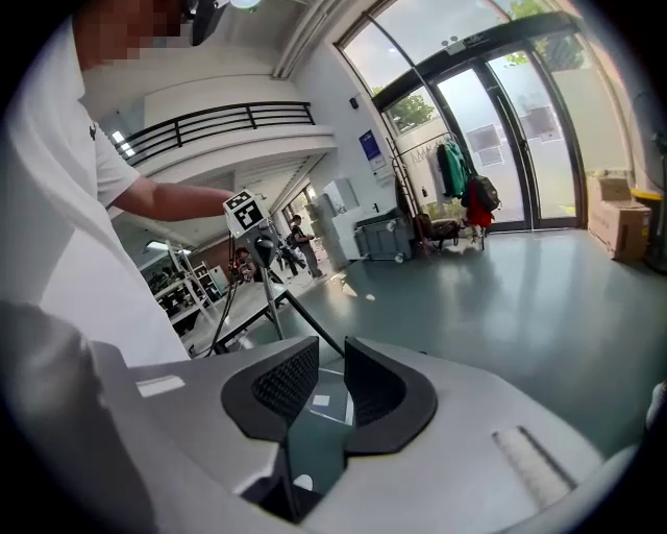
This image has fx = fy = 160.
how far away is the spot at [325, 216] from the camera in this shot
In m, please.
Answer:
Looks like 3.42m.
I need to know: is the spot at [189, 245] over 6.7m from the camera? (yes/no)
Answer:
no
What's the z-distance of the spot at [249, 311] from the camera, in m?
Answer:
Approximately 0.82m.
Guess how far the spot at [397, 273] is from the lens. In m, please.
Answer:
Estimated at 2.03m.
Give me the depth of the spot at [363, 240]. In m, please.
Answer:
Looks like 2.87m.
